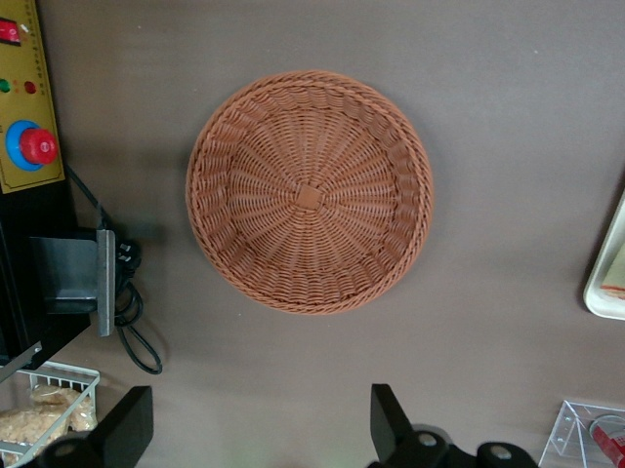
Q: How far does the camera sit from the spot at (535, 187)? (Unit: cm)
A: Roughly 47.0cm.
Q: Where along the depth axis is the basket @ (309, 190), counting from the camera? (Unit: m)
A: The basket @ (309, 190) sits about 0.482m away.
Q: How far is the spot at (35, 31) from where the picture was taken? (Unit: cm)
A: About 44.5cm.
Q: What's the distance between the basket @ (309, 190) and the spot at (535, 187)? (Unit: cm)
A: That's roughly 28.3cm.
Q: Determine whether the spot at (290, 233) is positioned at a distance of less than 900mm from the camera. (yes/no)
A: yes
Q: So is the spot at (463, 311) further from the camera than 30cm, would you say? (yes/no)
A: yes
